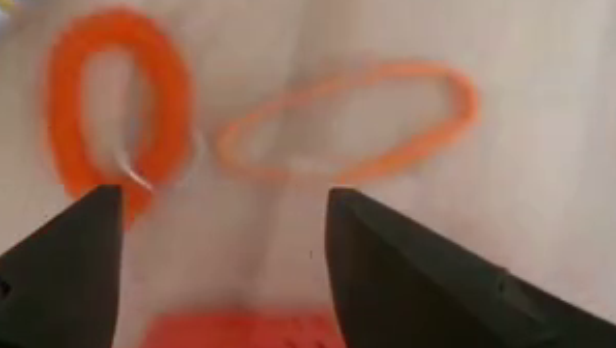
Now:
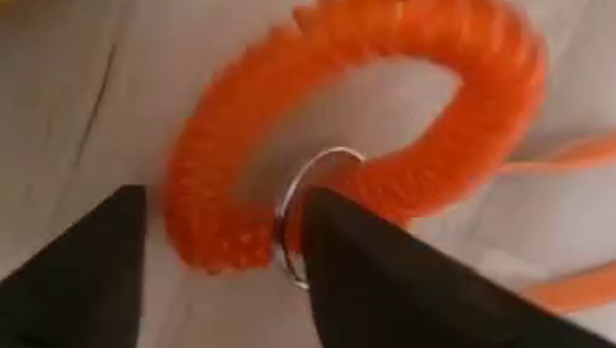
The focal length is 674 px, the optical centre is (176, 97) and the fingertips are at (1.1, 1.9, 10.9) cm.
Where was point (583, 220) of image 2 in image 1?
[349, 127]
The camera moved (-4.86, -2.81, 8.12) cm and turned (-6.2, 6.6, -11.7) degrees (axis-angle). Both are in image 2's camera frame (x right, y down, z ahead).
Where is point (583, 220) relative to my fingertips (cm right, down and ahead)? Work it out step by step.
Same point in image 1: (349, 127)
Lens distortion: small
Without the rotation = (349, 127) rotated by (6.2, -6.6, 11.7) degrees = (266, 80)
Parallax in x = 266 - 583 = -317 px
Pixels from centre = 266 - 176 = 90 px
Depth = (focal length · move right - pixels from centre · move ahead) / parallax = (674 · (-4.86) - 90 · 8.12) / (-317) = (-3275.64 - 730.8) / (-317) = -4006.44 / (-317) = 12.6 cm
Right of the camera = (x - centre x) · depth / focal length = (583 - 176) · 12.6 / 674 = 7.6 cm
Down from the camera = (y - centre y) · depth / focal length = (220 - 97) · 12.6 / 674 = 2.3 cm
Offset = (right, down, depth) - fingertips = (7.6, 2.3, 12.6) - (1.1, 1.9, 10.9) = (6.5, 0.4, 1.7) cm
Between the fingers? no
